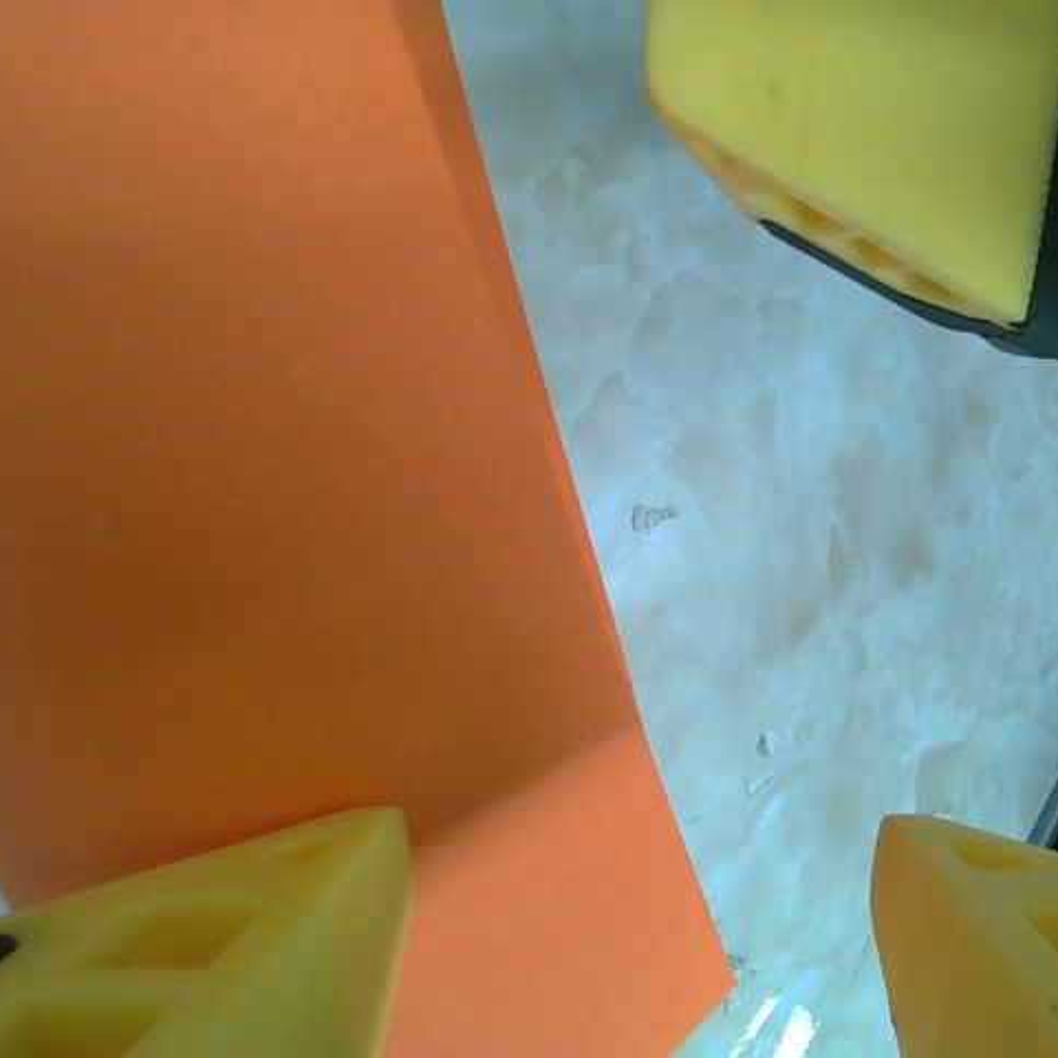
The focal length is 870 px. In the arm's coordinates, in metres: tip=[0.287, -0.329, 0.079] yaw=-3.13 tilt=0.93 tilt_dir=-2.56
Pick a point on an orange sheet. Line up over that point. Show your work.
Orange sheet: at (309, 660)
Where the gripper would land: (337, 751)
Offset right in the image ≈ -0.026 m
Offset up in the image ≈ 0.020 m
Image right, in the arm's axes = (cos(yaw), sin(yaw)) = (cos(-3.13), sin(-3.13)) = (-1.000, -0.012)
Image up, in the arm's axes = (-sin(yaw), cos(yaw)) = (0.012, -1.000)
Move = offset right · image right + offset up · image up = -0.026 · (-1.000, -0.012) + 0.020 · (0.012, -1.000) = (0.026, -0.020) m
New position = tip + move = (0.287, -0.329) + (0.026, -0.020) = (0.313, -0.349) m
Distance to move = √(0.026² + (-0.020)²) = 0.033 m
Lined up already (within 0.02 m)? 0.033 ≥ 0.02, so no
